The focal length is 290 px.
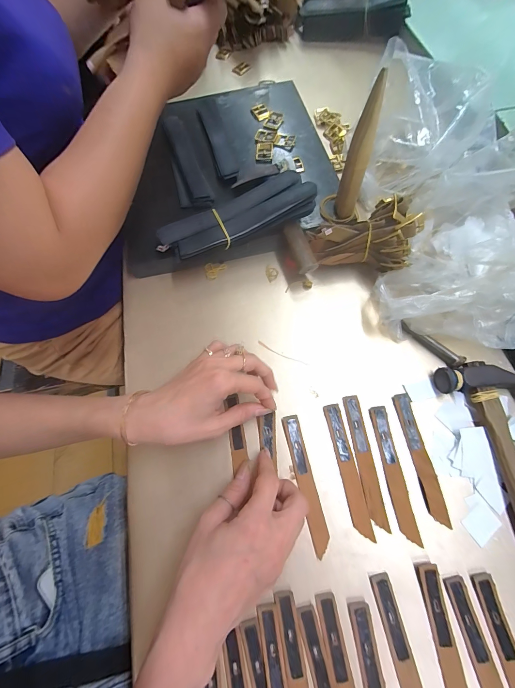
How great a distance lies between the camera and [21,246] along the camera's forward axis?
23.2cm

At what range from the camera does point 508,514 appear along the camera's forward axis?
0.276 m

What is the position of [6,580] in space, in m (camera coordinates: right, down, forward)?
(-0.273, 0.257, 0.318)

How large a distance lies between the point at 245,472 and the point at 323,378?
0.130m

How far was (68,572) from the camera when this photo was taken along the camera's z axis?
1.107ft

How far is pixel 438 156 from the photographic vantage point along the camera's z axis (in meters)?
0.352

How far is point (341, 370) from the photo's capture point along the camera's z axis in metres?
0.331

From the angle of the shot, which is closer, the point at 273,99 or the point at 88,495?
the point at 88,495

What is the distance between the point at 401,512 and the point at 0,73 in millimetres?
500

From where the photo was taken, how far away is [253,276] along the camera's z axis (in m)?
0.375

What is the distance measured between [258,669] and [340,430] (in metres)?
0.206

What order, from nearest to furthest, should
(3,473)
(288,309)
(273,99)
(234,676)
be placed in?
(234,676) → (288,309) → (273,99) → (3,473)

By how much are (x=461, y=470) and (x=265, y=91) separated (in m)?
0.587

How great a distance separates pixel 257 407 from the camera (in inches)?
11.45

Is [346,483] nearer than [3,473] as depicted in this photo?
Yes

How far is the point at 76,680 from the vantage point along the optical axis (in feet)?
0.958

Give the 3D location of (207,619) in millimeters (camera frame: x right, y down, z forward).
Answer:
(-34, 188, 200)

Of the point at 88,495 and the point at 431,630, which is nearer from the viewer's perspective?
the point at 431,630

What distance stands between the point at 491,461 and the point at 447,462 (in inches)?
1.62

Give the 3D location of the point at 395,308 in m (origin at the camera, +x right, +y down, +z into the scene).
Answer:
(0.145, -0.037, 0.307)

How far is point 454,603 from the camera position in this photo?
0.251 m

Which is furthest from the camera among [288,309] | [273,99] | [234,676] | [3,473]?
[3,473]

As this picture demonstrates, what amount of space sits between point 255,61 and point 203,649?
2.546 feet
